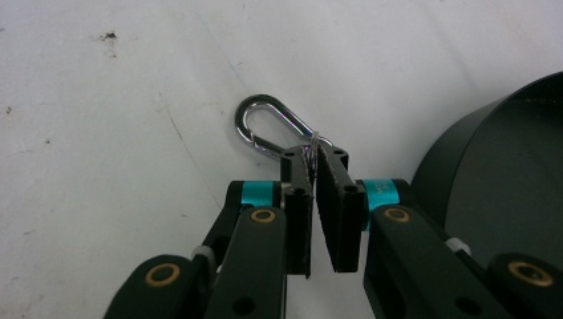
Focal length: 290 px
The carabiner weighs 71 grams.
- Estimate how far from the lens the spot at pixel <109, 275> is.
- Roughly 4.3 inches
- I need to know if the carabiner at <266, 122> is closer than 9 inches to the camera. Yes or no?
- Yes
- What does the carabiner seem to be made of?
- Shiny metal, probably steel
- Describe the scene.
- A black gripper with teal bands on its jaws holds a shiny silver carabiner above a white surface. The surface has a few dark specks and scratches. Part of a dark, round-edged object, perhaps a pan or bowl, shows at the right.
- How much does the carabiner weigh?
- The carabiner weighs 71 grams.
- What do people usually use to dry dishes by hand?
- A tea towel
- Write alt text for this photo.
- A black gripper pinches a silver carabiner over a scuffed white surface.
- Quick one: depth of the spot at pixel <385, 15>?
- Roughly 5.7 inches
